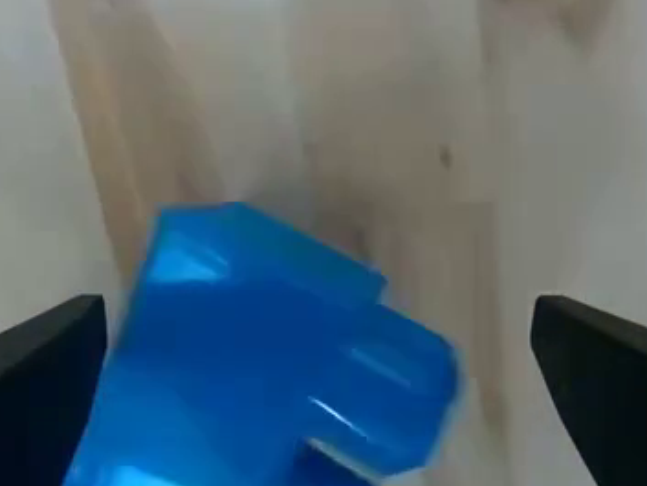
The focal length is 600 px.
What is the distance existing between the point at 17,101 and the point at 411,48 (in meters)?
0.084

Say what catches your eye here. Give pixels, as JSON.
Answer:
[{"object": "blue block", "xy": [274, 375]}]

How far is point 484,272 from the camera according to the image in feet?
0.492

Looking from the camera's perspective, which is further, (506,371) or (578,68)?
(506,371)

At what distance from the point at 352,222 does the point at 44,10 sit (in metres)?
0.079

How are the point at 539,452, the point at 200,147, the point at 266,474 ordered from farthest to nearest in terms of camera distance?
1. the point at 539,452
2. the point at 200,147
3. the point at 266,474

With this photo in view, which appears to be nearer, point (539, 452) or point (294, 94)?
point (294, 94)

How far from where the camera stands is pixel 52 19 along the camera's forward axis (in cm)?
11.2

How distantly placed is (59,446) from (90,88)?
7.0 centimetres

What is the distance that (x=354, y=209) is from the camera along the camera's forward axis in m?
0.138

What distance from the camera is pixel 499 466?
0.170 meters

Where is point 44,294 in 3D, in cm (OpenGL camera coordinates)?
(-6.2, -1.2, -12.8)

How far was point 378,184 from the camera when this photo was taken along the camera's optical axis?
0.450 feet

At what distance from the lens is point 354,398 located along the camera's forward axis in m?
0.103

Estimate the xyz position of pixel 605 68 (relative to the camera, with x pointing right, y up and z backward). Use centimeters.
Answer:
(6.4, 4.0, -14.0)

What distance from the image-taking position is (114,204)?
4.94 inches

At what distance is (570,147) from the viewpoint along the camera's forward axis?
0.475 ft

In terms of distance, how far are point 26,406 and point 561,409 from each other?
84 mm
